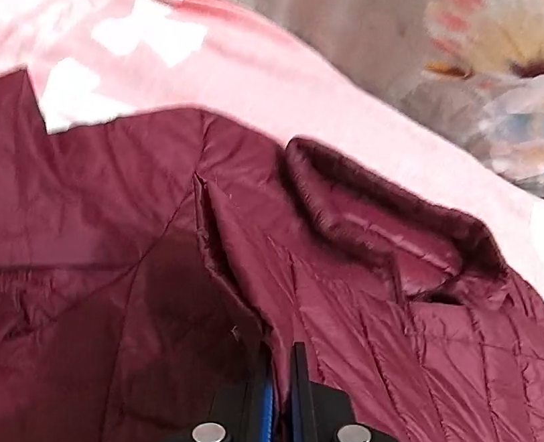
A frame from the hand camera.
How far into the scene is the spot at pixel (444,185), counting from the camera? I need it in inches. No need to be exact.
Roughly 17 in.
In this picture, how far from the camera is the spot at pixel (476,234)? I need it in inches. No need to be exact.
Roughly 14 in.
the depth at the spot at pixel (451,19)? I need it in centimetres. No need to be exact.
Roughly 36 cm.
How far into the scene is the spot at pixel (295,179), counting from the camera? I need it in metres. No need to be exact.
Roughly 0.31 m.
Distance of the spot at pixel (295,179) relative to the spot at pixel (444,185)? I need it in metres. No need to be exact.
Roughly 0.21 m.
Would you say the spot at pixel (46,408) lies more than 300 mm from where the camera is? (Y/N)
N.
